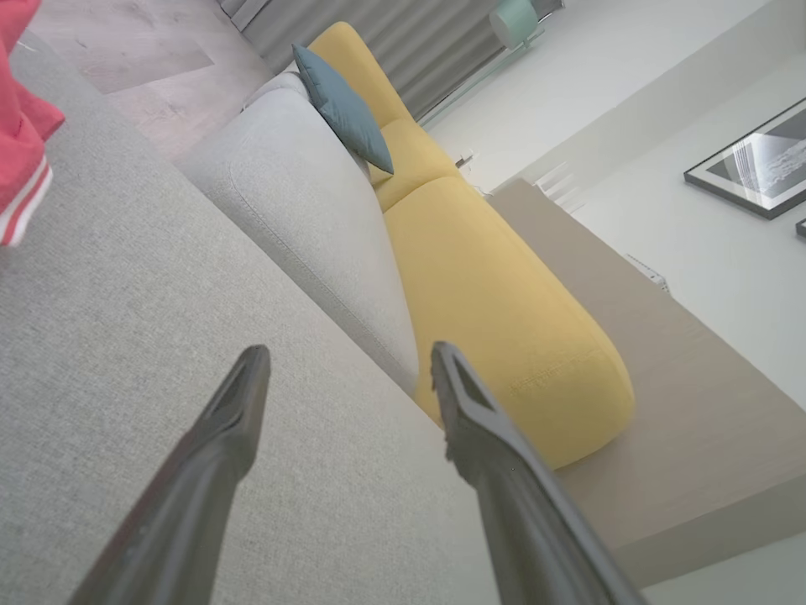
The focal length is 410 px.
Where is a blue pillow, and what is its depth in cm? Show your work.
Location: (345, 112)
Edge pixels: (293, 44), (392, 173)
Span in the image = √((392 − 293)² + (173 − 44)²) = 163 px
Physical span ≈ 66.2 cm
Distance = focal length × physical span ÷ span in the image = 410 × 66.2 ÷ 163 = 166.5 cm
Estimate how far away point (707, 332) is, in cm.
87.9
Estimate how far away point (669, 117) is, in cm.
174.3
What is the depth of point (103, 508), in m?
0.172
